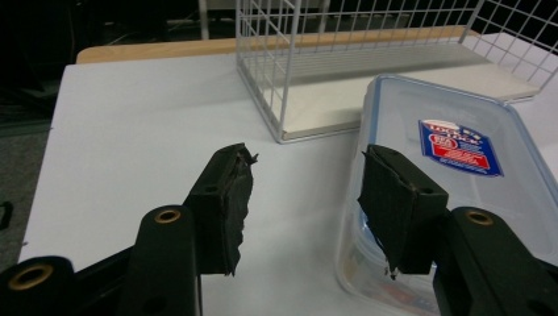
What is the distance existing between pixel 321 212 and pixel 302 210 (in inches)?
0.64

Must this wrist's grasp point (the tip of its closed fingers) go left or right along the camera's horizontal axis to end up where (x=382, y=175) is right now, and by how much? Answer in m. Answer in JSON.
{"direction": "right", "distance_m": 0.023}

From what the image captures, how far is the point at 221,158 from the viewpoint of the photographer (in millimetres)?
95

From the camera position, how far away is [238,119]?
309 mm

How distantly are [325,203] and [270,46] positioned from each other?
29.1 centimetres

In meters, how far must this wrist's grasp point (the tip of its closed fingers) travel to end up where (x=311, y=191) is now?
0.137

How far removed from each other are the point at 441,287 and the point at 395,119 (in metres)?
0.165

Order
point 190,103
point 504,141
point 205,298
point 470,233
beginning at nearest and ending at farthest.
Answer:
point 470,233 < point 205,298 < point 504,141 < point 190,103

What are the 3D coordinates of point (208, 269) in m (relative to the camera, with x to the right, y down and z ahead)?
(-0.020, 0.031, 0.079)

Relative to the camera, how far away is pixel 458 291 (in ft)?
0.215

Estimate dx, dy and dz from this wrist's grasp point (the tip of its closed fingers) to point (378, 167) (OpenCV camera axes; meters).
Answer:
(0.022, -0.004, -0.022)

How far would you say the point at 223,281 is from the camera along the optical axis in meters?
0.187

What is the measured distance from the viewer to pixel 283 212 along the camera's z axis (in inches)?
9.02

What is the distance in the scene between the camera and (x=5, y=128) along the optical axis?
1.148 m

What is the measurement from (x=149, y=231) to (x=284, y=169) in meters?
0.201

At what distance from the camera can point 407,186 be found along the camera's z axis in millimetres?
76

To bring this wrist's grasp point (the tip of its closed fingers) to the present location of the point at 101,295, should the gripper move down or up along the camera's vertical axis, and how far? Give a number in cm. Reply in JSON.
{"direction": "down", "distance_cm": 2.2}

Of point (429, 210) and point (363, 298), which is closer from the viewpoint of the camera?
point (429, 210)

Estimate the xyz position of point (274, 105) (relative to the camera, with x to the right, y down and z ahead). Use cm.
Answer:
(-0.5, -5.6, 30.8)

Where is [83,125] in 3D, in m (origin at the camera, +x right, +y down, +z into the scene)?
(-0.192, -0.032, 0.278)

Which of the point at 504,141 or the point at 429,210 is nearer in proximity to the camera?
the point at 429,210

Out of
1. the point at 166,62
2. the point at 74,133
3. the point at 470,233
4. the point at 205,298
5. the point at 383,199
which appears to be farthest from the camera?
the point at 166,62

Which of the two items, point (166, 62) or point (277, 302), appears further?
point (166, 62)

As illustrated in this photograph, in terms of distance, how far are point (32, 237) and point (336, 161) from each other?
24.6cm

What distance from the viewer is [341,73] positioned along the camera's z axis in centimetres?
37.3

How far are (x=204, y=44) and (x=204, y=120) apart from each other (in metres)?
0.225

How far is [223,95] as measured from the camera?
13.25 inches
